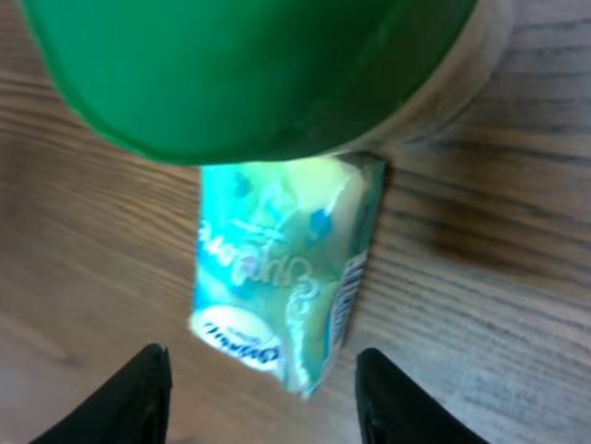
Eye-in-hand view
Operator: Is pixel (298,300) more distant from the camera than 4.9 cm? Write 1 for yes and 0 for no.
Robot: 1
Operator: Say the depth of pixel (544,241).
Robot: 11.1 cm
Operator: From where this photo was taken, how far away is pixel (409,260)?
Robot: 12.9 cm
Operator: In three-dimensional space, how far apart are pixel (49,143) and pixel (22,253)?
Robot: 8.3 cm
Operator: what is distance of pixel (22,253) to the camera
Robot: 24.4 cm
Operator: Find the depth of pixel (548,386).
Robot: 11.7 cm
